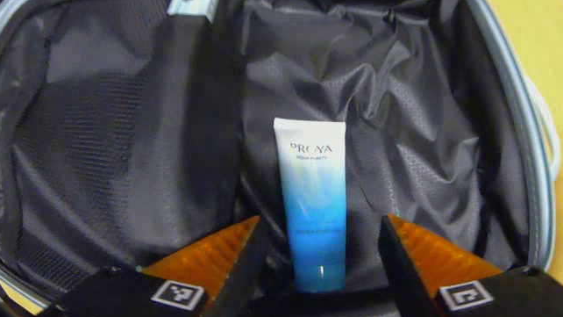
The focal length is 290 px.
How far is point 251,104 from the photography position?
0.19 metres

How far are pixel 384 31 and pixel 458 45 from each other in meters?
0.07

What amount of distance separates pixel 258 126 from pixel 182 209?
0.296ft

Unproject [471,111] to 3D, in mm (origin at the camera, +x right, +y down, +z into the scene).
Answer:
(150, -38, 183)

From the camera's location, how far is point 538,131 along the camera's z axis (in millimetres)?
127

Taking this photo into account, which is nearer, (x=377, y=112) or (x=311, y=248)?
(x=311, y=248)

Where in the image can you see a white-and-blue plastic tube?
(312, 200)

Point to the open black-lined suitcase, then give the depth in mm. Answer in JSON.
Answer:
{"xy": [375, 51], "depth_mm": 204}

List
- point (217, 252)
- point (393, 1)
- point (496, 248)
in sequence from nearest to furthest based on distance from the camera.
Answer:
point (217, 252), point (496, 248), point (393, 1)

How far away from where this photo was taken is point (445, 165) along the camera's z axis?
19.0 cm

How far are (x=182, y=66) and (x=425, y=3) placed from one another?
214 mm

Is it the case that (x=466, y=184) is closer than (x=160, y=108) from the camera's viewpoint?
No

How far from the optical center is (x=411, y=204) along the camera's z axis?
0.19 metres

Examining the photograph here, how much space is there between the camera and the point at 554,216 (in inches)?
4.62

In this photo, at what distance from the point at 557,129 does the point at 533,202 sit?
196 millimetres

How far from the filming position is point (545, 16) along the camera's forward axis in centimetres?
24.8

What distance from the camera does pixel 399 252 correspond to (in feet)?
0.34

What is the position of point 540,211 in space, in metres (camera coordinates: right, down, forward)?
(0.165, 0.052, 0.125)

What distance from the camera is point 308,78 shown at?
19.7 cm
